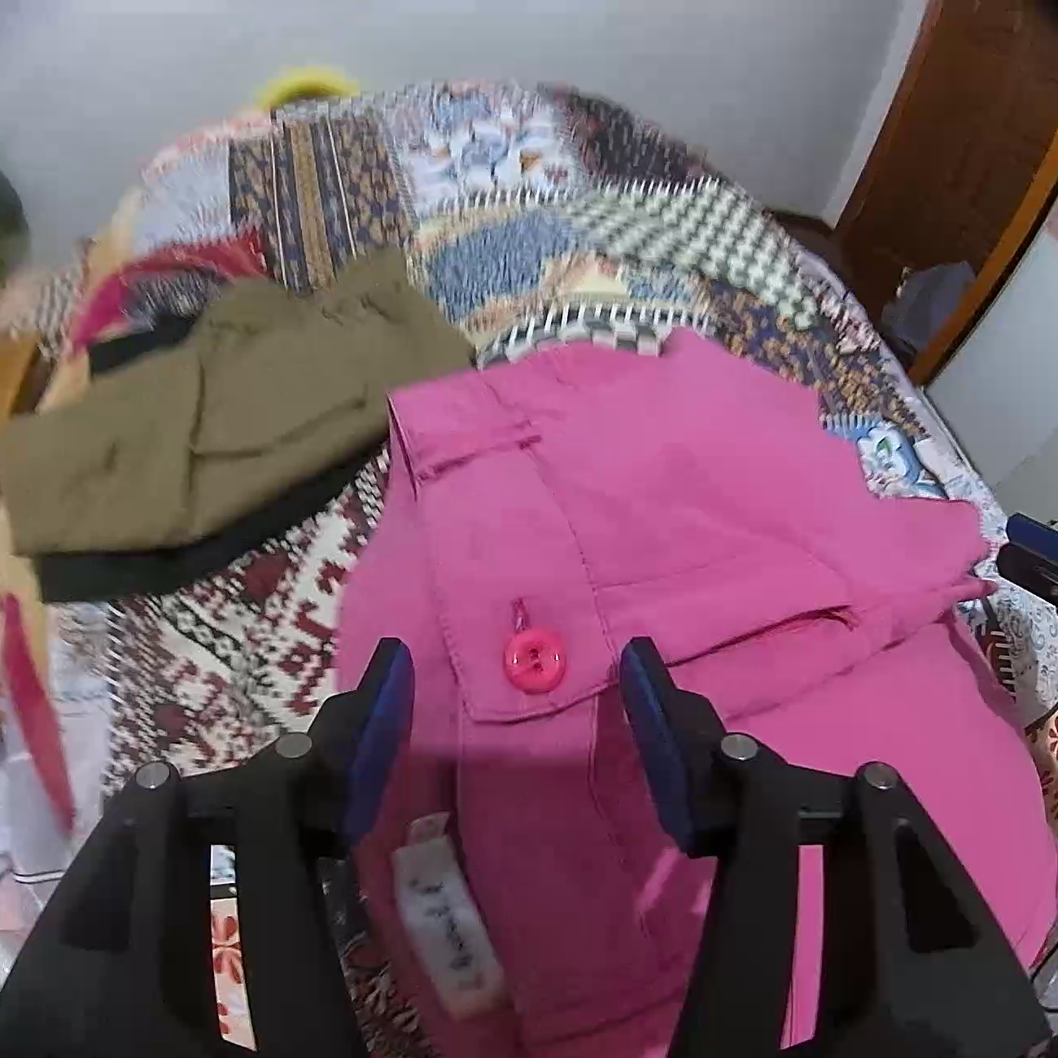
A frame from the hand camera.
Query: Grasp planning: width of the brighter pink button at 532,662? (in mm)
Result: The physical width of the brighter pink button at 532,662 comes out to 16 mm.
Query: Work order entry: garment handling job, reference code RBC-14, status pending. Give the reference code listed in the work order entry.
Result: The reference code listed is RBC-14.
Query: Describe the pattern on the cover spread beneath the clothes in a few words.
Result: Multicoloured patchwork of mixed prints
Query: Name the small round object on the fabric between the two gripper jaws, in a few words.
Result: A pinkish-red button
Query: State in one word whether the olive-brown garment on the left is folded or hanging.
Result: Folded
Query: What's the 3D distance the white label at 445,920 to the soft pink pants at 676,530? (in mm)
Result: Measured point to point, the white label at 445,920 and the soft pink pants at 676,530 are 125 mm apart.
